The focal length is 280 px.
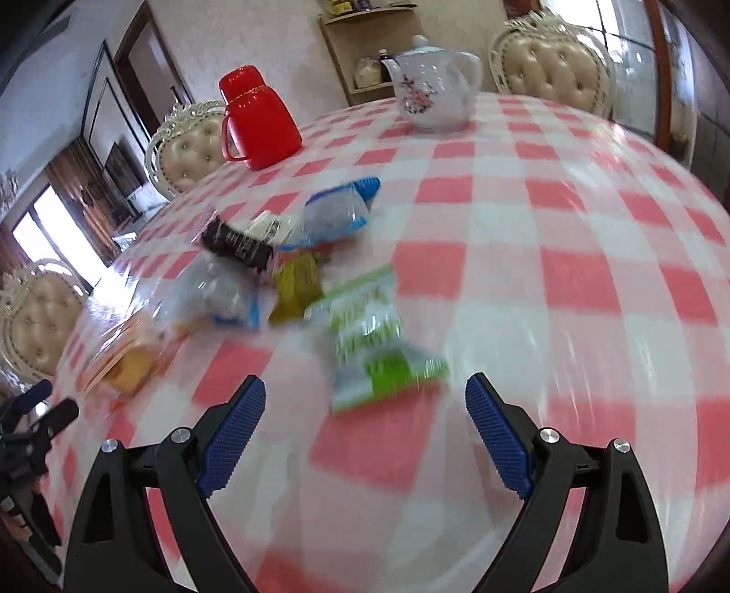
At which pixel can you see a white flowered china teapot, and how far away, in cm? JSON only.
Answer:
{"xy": [434, 87], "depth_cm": 31.3}

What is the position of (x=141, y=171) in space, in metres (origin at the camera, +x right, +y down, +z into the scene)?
(-2.520, -1.473, 2.121)

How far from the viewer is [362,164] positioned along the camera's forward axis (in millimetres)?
357

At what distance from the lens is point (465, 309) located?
0.161m

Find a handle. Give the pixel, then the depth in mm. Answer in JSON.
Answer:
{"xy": [226, 138], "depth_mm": 448}

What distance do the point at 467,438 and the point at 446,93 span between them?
0.428 meters

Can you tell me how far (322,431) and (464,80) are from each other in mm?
466

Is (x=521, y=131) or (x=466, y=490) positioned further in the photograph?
(x=521, y=131)

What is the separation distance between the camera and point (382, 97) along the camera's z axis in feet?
3.182

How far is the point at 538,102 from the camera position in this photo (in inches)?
17.12

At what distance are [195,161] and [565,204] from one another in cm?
135.1

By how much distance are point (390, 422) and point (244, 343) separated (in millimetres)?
125

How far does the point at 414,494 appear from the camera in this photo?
10.3 cm

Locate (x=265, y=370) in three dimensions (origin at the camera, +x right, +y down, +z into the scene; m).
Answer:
(-0.066, 0.044, 0.173)

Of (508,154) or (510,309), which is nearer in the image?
(510,309)

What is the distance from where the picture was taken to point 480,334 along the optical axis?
14.7 cm

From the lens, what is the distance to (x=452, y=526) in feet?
0.289

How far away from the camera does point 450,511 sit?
0.305ft

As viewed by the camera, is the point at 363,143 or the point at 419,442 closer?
the point at 419,442
